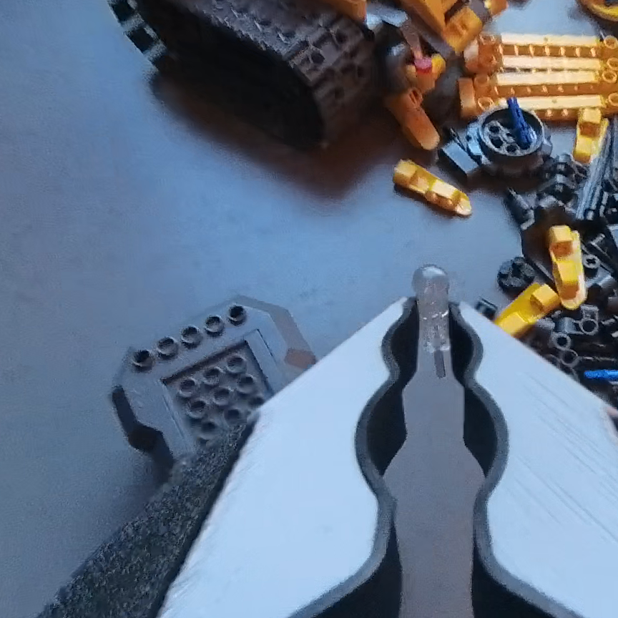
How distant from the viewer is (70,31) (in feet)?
1.154

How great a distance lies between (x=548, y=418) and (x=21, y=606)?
19.5cm

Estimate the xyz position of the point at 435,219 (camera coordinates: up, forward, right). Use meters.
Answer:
(0.039, 0.259, 0.060)

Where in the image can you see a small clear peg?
(430, 301)

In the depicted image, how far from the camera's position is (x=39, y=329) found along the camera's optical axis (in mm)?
263

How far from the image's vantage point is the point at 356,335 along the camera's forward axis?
120 millimetres

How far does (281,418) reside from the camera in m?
0.098

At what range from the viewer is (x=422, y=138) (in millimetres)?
274

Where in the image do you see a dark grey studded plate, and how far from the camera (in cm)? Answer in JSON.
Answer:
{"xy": [206, 379], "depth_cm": 19.5}

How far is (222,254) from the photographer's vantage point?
26.7 centimetres

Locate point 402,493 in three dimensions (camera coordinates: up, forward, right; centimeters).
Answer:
(-6.8, 20.1, 3.6)

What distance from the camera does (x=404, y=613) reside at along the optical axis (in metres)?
0.181

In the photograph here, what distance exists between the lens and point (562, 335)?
21.1 centimetres
